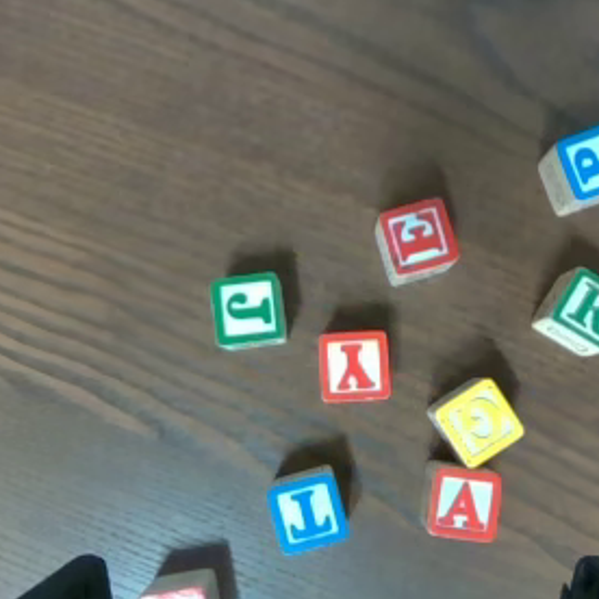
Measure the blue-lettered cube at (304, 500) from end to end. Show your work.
True span ≈ 3.4 cm
Edges: (297, 473), (318, 548)
Span in pixels = √((318 - 297)² + (548 - 473)²) = 78 px
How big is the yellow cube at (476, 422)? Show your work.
True span ≈ 3.3 cm
Edges: (457, 392), (497, 453)
Span in pixels = √((497 - 457)² + (453 - 392)²) = 73 px
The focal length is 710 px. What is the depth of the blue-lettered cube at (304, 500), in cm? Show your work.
Depth = focal length · true span / span in pixels = 710 · 3.4 / 78 = 30.9 cm
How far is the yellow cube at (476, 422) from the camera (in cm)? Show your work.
Depth = focal length · true span / span in pixels = 710 · 3.3 / 73 = 32.1 cm
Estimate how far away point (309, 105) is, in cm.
34.9
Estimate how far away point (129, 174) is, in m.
0.347
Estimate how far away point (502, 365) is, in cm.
34.3
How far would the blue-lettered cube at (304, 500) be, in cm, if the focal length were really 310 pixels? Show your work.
Depth = focal length · true span / span in pixels = 310 · 3.4 / 78 = 13.5 cm
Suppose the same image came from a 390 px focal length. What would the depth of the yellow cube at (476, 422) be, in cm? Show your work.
Depth = focal length · true span / span in pixels = 390 · 3.3 / 73 = 17.6 cm
